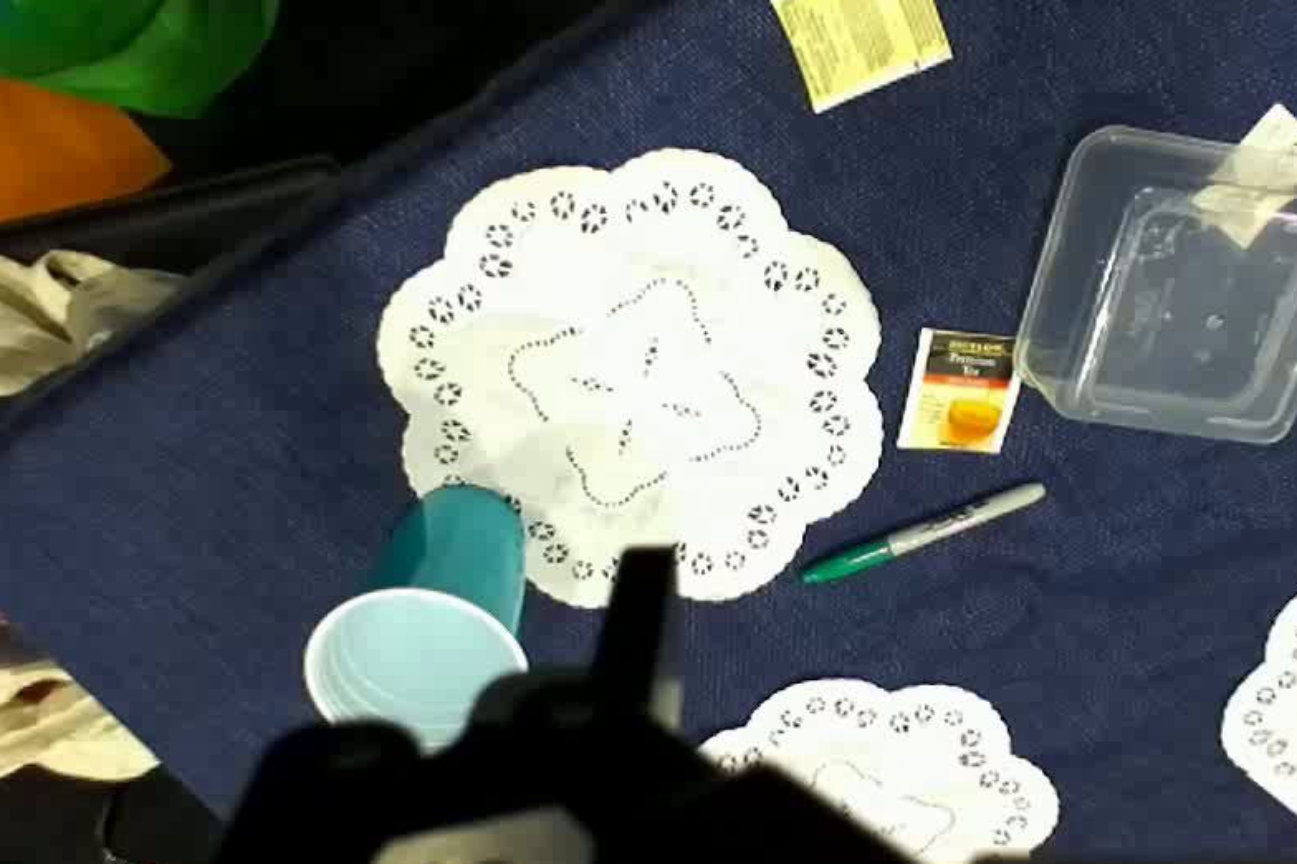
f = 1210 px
### Is the orange-printed tea packet too wide to go between the gripper's fingers at their full opening of 10 centimeters?
A. Yes
B. No
B

### Select right or left: which way should the orange-printed tea packet move to be centred horizontally in this photo?
A. left
B. right
A

